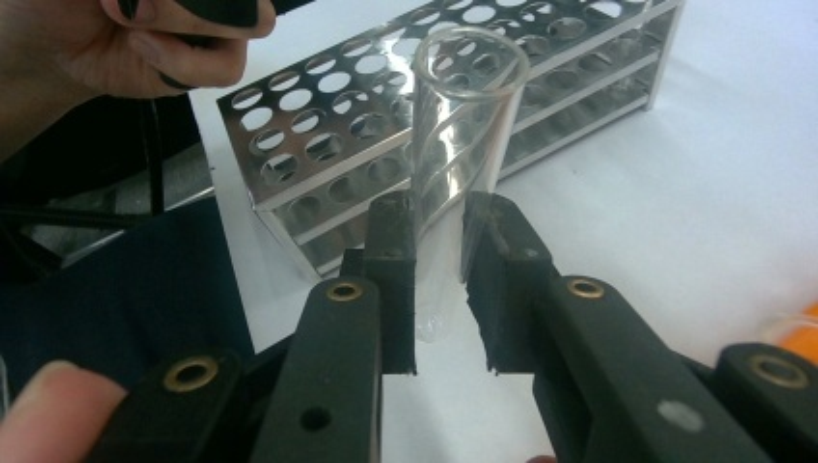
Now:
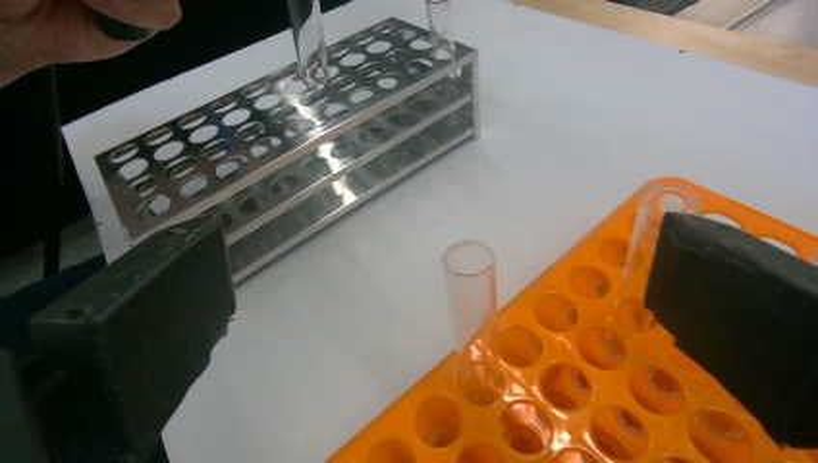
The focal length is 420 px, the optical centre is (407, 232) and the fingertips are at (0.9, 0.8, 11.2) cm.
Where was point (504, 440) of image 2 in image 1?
out of view
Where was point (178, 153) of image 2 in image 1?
[306, 103]
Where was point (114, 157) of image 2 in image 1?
[237, 101]
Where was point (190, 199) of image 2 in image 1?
[320, 163]
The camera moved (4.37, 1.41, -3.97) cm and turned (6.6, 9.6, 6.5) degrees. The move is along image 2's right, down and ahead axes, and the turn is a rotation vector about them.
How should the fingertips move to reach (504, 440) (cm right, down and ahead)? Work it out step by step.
Same point in image 1: out of view, so can't triangulate
Depth ≈ 14.9 cm
Right of the camera = (x - centre x) × depth / focal length = (504 - 407) × 14.9 / 420 = 3.4 cm
Down from the camera = (y - centre y) × depth / focal length = (440 - 232) × 14.9 / 420 = 7.4 cm
Offset = (right, down, depth) - fingertips = (3.4, 7.4, 14.9) - (0.9, 0.8, 11.2) = (2.5, 6.6, 3.7) cm
Would the fingertips close on that exact spot? no
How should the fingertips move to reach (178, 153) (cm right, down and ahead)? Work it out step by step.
Same point in image 1: (306, 103)
Lens distortion: small
Without the rotation = (306, 103) rotated by (-6.6, -9.6, -6.5) degrees = (220, 165)
Disparity in x = 220 - 178 = 42 px
Pixels from centre = 220 - 407 = -187 px
Depth = (focal length × move right - pixels from centre × move ahead) / disparity = (420 × 4.37 - (-187) × (-3.97)) / 42 = (1835.4 - 742.39) / 42 = 1093.01 / 42 = 26.0 cm
Right of the camera = (x - centre x) × depth / focal length = (178 - 407) × 26.0 / 420 = -14.2 cm
Down from the camera = (y - centre y) × depth / focal length = (153 - 232) × 26.0 / 420 = -4.9 cm
Offset = (right, down, depth) - fingertips = (-14.2, -4.9, 26.0) - (0.9, 0.8, 11.2) = (-15.1, -5.7, 14.8) cm
Would the fingertips close on that exact spot? no
